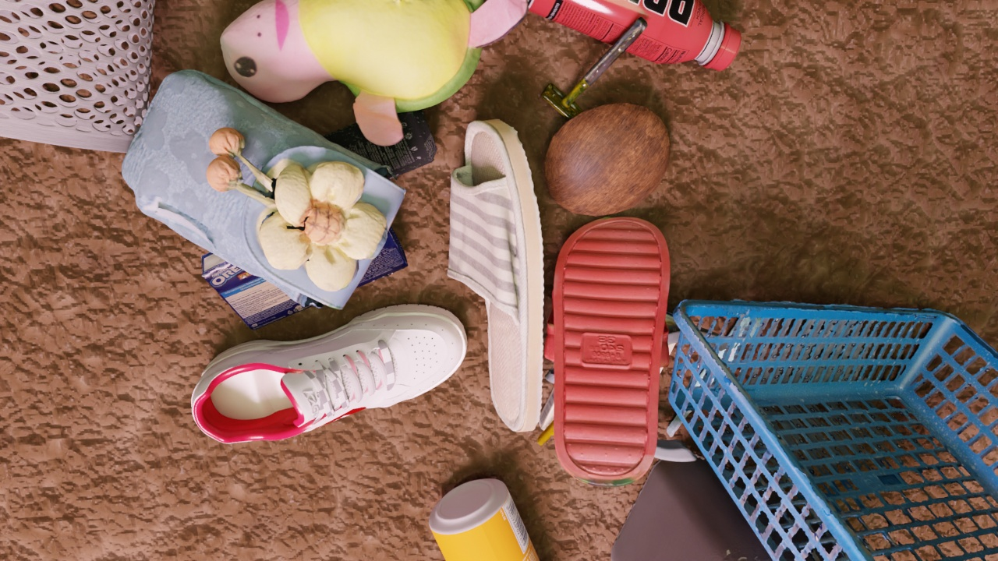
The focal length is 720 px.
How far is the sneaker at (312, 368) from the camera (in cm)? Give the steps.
Edges: (192, 409), (466, 340)
Physical size across the line of sight ≈ 24.0 cm
Apparent size = √((466 − 192)² + (409 − 340)²) = 283 px
Distance from the camera = focal length × physical size ÷ apparent size = 720 × 24.0 ÷ 283 = 61.1 cm
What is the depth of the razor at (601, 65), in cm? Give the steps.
Edges: (544, 100), (647, 24)
Physical size across the line of sight ≈ 10.4 cm
Apparent size = √((647 − 544)² + (100 − 24)²) = 128 px
Distance from the camera = focal length × physical size ÷ apparent size = 720 × 10.4 ÷ 128 = 58.5 cm
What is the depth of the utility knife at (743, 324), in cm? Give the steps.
Edges: (750, 320), (665, 430)
Physical size across the line of sight ≈ 13.4 cm
Apparent size = √((750 − 665)² + (430 − 320)²) = 139 px
Distance from the camera = focal length × physical size ÷ apparent size = 720 × 13.4 ÷ 139 = 69.4 cm
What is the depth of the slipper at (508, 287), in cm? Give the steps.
Edges: (504, 121), (504, 423)
Physical size across the line of sight ≈ 25.5 cm
Apparent size = 423 − 121 = 302 px
Distance from the camera = focal length × physical size ÷ apparent size = 720 × 25.5 ÷ 302 = 60.8 cm
